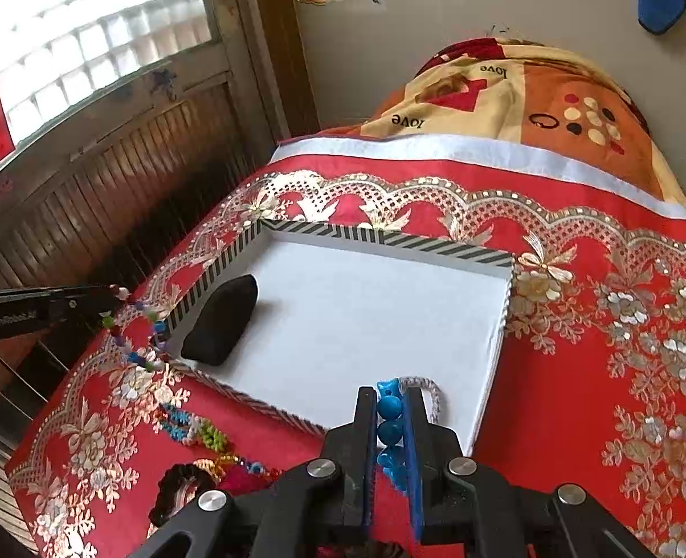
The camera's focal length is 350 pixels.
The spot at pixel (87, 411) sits 329 millimeters from the camera.
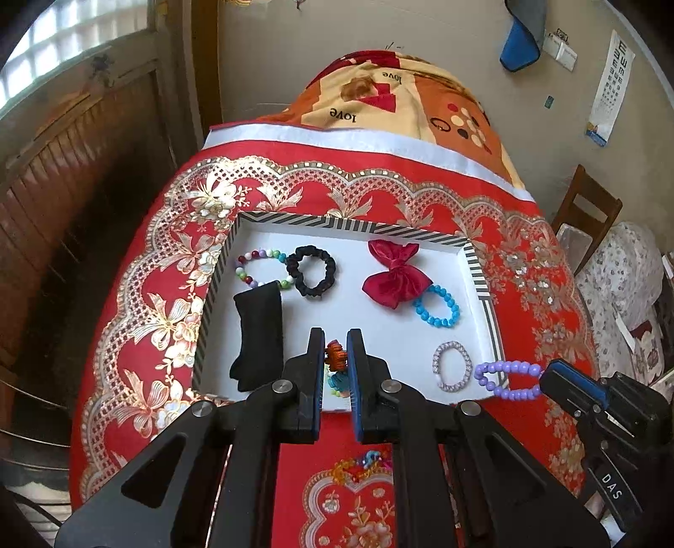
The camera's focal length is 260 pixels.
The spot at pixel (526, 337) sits 307 millimeters from the camera.
